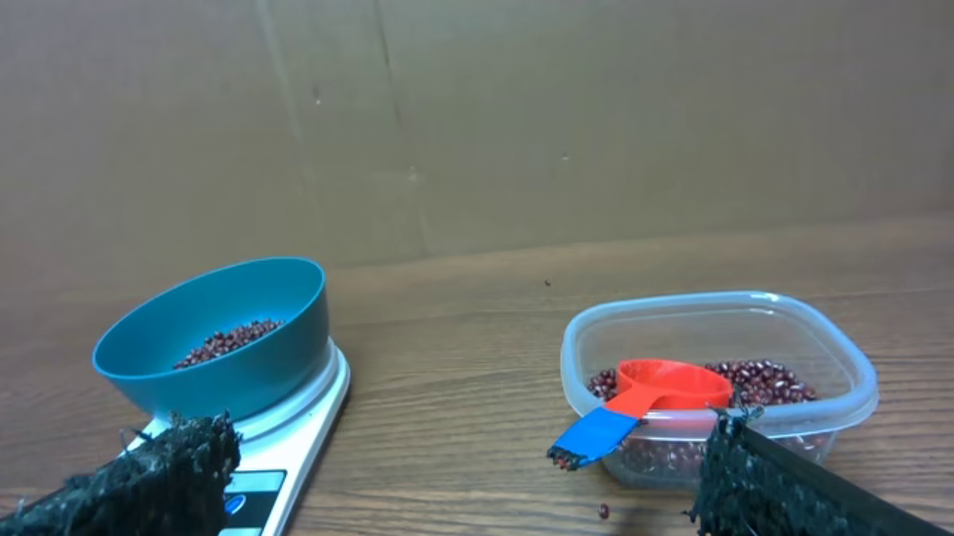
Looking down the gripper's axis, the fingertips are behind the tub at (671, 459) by 123 mm.
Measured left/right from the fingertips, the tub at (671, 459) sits 107 mm right.
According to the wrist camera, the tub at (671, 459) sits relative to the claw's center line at 133 mm down.
